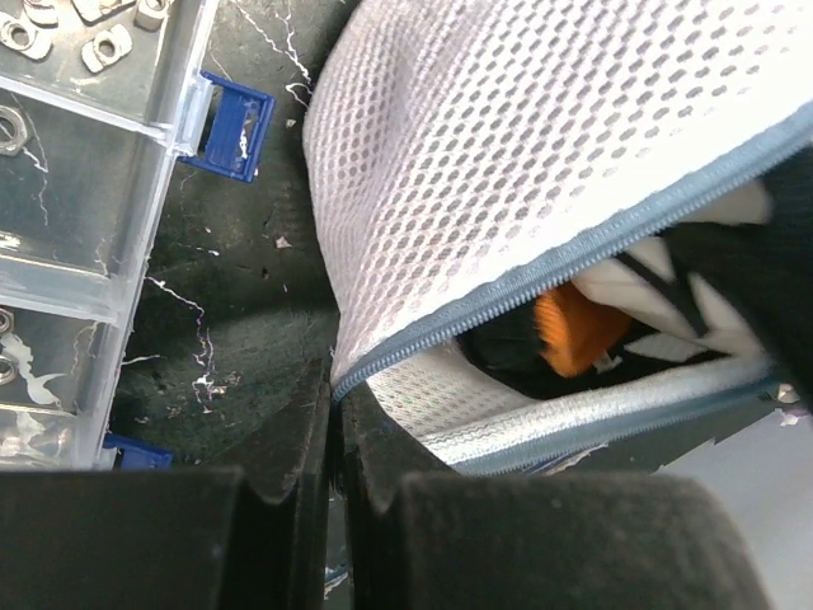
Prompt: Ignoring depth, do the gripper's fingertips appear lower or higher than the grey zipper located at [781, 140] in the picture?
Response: Lower.

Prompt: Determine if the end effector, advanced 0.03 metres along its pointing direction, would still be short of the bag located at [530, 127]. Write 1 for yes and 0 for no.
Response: 0

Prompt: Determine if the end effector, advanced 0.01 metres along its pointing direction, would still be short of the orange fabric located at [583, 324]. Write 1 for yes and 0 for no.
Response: 1

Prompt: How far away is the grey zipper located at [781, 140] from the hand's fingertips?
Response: 0.106 metres.

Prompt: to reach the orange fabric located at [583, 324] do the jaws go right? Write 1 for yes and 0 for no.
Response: 1

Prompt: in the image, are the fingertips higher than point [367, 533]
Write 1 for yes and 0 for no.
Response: 1.

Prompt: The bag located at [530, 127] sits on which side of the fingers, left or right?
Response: Right.

